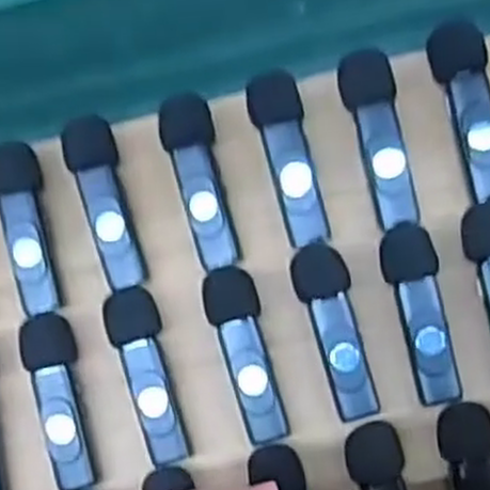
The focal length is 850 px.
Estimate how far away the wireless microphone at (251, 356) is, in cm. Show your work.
Edges: (222, 267), (267, 444)
True size across the view ≈ 6.7 cm
Apparent size = √((267 − 222)² + (444 − 267)²) = 183 px
Distance from the camera = focal length × true size / apparent size = 850 × 6.7 / 183 = 31.1 cm
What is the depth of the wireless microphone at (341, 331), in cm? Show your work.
Edges: (310, 244), (368, 419)
True size across the view ≈ 6.6 cm
Apparent size = √((368 − 310)² + (419 − 244)²) = 184 px
Distance from the camera = focal length × true size / apparent size = 850 × 6.6 / 184 = 30.5 cm
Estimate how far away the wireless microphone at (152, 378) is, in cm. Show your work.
Edges: (124, 289), (168, 466)
True size across the view ≈ 6.7 cm
Apparent size = √((168 − 124)² + (466 − 289)²) = 182 px
Distance from the camera = focal length × true size / apparent size = 850 × 6.7 / 182 = 31.3 cm
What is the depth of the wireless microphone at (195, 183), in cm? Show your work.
Edges: (179, 95), (222, 268)
True size across the view ≈ 6.6 cm
Apparent size = √((222 − 179)² + (268 − 95)²) = 178 px
Distance from the camera = focal length × true size / apparent size = 850 × 6.6 / 178 = 31.5 cm
